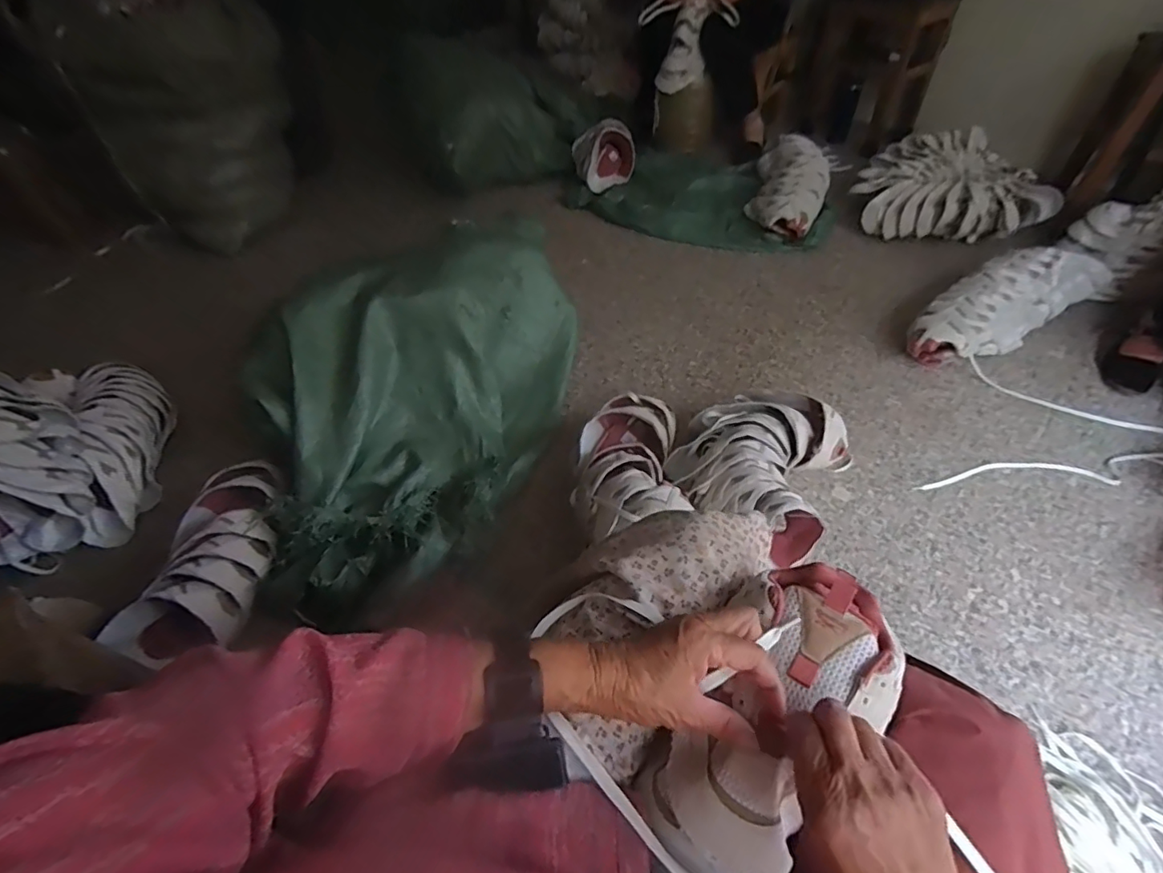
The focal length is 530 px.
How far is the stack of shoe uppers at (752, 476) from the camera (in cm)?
96.5
